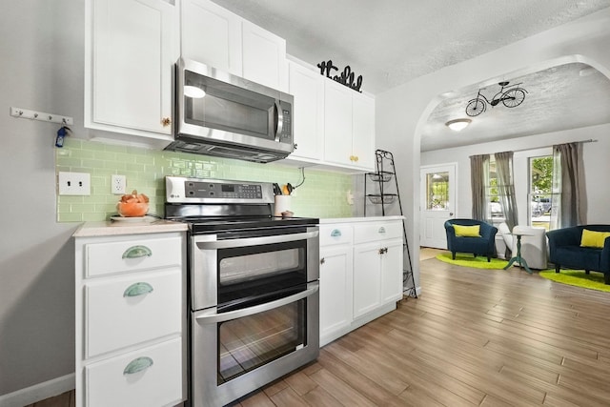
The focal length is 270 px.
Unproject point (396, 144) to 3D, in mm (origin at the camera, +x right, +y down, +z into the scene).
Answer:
(1135, -729, 3289)

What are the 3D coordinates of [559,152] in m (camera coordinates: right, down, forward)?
(4.85, -0.98, 5.07)

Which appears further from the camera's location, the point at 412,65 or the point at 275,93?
the point at 412,65

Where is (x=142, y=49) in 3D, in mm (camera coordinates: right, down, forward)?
(-876, -832, 1437)

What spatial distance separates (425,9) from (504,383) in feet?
8.49

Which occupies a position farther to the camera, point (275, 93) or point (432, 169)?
point (432, 169)

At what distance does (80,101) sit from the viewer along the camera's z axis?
157cm

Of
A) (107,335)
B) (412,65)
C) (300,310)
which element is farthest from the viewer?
(412,65)

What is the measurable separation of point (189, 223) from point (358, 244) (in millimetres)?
1389

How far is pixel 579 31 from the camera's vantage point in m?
2.12

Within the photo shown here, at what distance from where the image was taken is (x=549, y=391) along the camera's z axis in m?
1.53

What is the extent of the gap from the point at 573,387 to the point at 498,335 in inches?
24.9

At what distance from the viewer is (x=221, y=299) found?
138 cm

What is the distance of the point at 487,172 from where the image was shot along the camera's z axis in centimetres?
604

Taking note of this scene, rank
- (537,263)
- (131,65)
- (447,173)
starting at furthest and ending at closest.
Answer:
(447,173) > (537,263) > (131,65)

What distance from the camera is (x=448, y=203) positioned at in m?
6.70

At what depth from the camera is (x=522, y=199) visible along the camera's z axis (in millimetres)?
5609

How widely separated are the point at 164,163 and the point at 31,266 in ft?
2.91

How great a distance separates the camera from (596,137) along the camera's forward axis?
4750 millimetres

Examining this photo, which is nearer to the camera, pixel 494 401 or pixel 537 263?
pixel 494 401

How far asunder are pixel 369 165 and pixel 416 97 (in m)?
1.13

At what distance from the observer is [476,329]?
2.31m

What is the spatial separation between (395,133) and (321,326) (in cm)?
245
